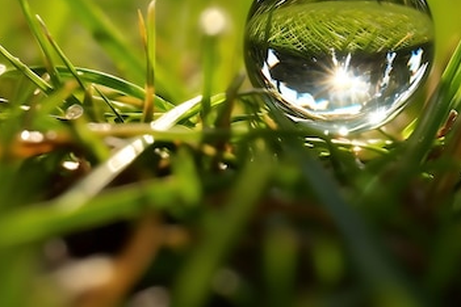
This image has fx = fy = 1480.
<question>Distance of the transparent sphere from the lens?</question>
<answer>138 mm.</answer>
